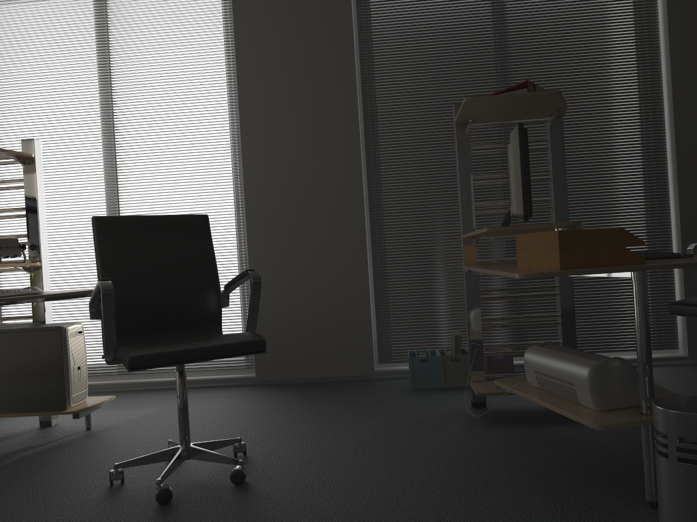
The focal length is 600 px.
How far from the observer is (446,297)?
13.2 feet

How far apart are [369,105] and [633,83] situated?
172 cm

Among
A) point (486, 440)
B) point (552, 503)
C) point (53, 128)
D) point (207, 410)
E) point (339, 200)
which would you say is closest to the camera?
point (552, 503)

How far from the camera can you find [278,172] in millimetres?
4032

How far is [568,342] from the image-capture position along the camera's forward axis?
3058 millimetres

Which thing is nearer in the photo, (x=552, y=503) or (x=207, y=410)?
(x=552, y=503)

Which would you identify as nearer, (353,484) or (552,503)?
(552,503)

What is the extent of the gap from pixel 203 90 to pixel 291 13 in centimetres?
79

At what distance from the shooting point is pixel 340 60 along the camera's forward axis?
400 centimetres

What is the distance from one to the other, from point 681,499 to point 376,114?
120 inches

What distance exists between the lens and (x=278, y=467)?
2.37 metres

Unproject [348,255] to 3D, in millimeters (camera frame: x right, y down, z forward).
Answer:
(-2, -38, 4000)

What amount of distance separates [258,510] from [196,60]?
3289 mm

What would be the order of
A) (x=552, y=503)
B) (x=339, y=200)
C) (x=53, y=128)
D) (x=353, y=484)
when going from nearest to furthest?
(x=552, y=503) → (x=353, y=484) → (x=339, y=200) → (x=53, y=128)

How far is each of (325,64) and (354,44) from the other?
0.29 metres

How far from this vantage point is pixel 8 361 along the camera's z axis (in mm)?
3036

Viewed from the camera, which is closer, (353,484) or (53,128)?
(353,484)

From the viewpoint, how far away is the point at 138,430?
121 inches

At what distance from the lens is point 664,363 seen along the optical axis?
3.83 m

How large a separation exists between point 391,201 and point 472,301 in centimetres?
118

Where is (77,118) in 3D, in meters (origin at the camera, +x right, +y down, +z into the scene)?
(-1.89, -0.99, 4.20)

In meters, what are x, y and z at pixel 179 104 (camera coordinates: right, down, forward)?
(-1.16, -1.08, 4.14)

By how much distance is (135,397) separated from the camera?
3895mm
